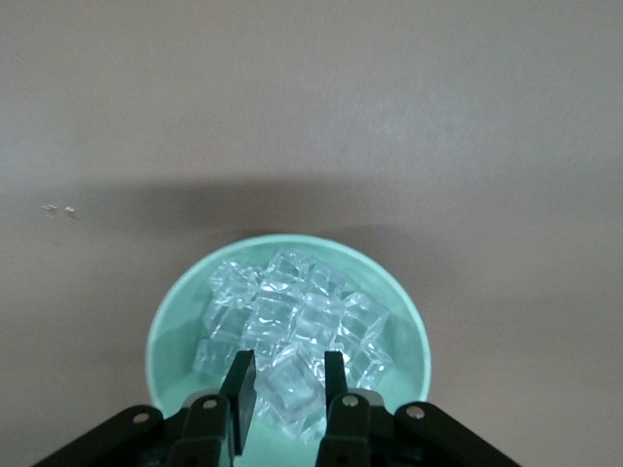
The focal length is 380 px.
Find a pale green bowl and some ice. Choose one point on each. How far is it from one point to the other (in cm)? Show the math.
Pale green bowl: at (176, 326), depth: about 19.0 cm
Ice: at (364, 318), depth: about 20.3 cm
Gap across the image: about 9.7 cm
Depth gap = 20.3 - 19.0 = 1.3 cm
Straight-line distance = sqrt(gap across the image^2 + depth gap^2) = sqrt(9.7^2 + 1.3^2) = 9.8 cm
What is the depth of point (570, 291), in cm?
22.6
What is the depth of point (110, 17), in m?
0.202
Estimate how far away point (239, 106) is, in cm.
21.0
